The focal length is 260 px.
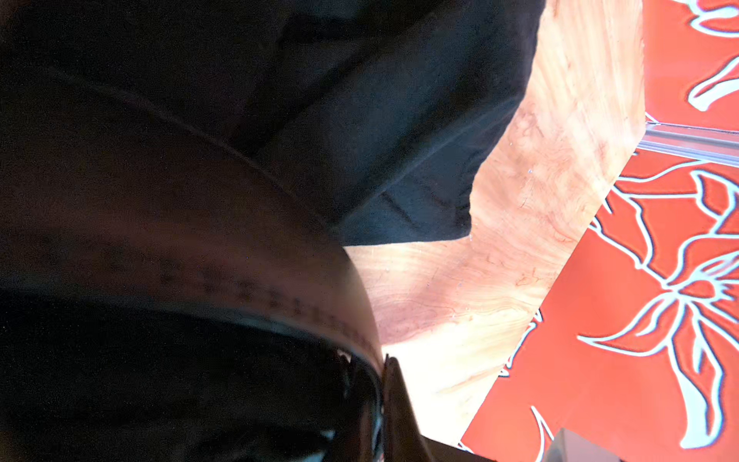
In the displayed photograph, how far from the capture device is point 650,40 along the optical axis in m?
0.31

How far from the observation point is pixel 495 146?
0.653ft

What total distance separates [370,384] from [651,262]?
0.61m

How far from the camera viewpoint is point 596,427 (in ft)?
1.50

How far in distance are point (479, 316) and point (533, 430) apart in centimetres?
39.2

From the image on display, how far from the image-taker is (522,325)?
47.2cm

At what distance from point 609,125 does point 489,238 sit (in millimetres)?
234

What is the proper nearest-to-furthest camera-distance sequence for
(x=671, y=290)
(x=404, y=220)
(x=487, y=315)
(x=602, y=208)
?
(x=404, y=220) < (x=487, y=315) < (x=671, y=290) < (x=602, y=208)

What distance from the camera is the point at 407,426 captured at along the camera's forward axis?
6.2 cm

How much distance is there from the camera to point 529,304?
0.44m

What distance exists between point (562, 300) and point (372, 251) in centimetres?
54.8

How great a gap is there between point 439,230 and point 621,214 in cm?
51.3

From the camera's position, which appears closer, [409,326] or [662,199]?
[409,326]

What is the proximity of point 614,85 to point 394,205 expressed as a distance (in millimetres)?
311

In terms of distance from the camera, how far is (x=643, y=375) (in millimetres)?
431

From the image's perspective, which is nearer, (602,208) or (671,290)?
(671,290)

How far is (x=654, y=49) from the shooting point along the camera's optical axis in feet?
1.05

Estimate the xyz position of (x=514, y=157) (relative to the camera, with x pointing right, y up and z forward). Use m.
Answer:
(0.123, 0.055, 0.223)

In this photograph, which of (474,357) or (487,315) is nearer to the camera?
(487,315)

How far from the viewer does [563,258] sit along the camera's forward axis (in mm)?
448

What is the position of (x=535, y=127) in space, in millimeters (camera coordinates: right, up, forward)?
(141, 78, 222)

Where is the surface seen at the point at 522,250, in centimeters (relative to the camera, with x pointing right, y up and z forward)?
(18.7, -3.0, 32.1)

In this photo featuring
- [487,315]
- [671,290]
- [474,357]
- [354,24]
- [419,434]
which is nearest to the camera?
[419,434]
